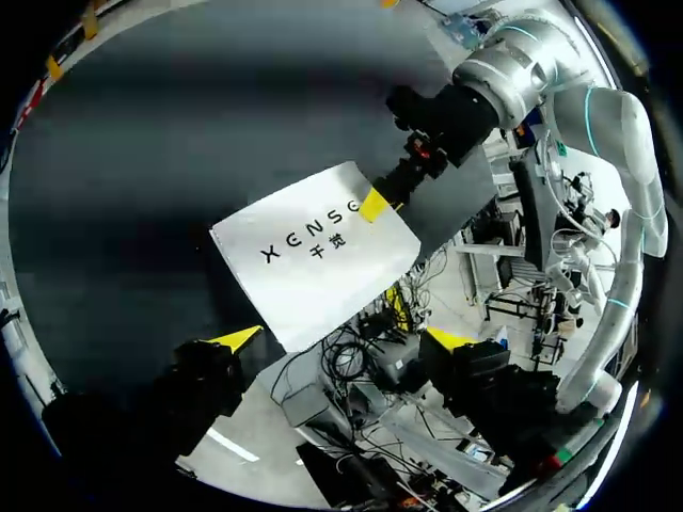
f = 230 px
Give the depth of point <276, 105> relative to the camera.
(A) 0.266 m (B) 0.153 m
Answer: A
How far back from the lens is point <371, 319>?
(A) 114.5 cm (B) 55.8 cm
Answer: A
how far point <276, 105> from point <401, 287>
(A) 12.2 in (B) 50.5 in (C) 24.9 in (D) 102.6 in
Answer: B
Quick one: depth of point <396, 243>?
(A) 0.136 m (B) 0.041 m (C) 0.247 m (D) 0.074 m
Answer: C
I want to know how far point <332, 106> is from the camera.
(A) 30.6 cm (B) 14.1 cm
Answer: A
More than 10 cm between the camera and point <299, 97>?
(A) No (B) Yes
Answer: B
